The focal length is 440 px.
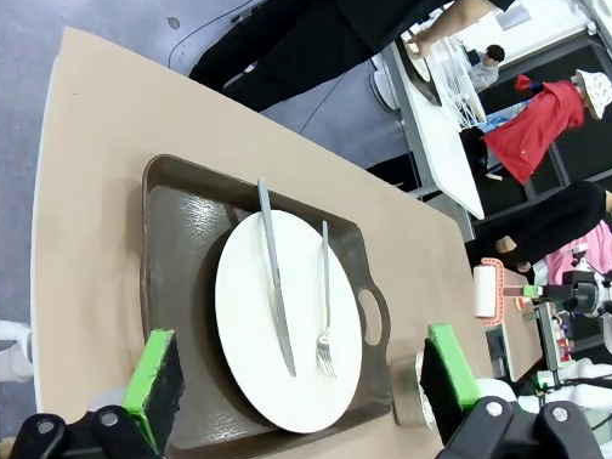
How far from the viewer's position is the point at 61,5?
136.0 centimetres

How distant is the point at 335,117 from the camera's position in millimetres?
2865

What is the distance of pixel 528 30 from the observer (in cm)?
490.3

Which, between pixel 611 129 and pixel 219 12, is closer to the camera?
pixel 219 12

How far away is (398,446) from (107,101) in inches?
24.33

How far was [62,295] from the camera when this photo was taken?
0.987 ft

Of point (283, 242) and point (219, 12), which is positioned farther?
point (219, 12)

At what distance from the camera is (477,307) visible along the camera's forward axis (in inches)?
32.46

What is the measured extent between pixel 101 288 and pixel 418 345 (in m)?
0.60

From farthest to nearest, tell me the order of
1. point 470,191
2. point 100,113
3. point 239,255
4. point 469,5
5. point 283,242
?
point 470,191 → point 469,5 → point 283,242 → point 239,255 → point 100,113

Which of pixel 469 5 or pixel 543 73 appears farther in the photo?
pixel 543 73

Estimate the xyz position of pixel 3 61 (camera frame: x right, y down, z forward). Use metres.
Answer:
(-0.985, -0.542, 1.119)

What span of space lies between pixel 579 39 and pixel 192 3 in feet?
16.36

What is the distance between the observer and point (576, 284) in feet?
2.61

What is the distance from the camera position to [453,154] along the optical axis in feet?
5.23

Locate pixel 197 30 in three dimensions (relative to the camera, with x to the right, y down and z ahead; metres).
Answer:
(-0.540, -0.989, 2.000)

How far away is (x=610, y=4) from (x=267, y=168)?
19.826 feet

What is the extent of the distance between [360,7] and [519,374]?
1815 millimetres

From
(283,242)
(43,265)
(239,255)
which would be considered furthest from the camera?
(283,242)

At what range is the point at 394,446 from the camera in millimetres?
609

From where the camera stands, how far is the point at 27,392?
3.107 ft

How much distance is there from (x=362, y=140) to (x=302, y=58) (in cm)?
193.5

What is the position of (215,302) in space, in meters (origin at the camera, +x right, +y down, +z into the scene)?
(-0.082, 0.067, 0.393)
